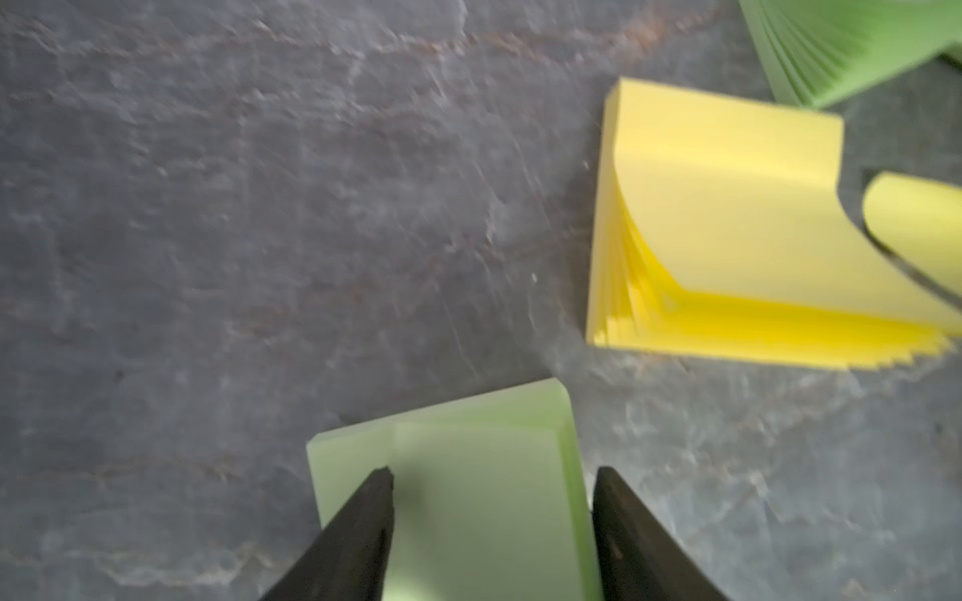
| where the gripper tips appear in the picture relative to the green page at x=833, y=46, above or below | below |
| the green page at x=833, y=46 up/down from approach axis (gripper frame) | up: 4 in |
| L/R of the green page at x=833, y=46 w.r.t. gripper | right |
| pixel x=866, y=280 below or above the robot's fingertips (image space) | above |
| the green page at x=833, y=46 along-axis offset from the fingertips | 2 in |
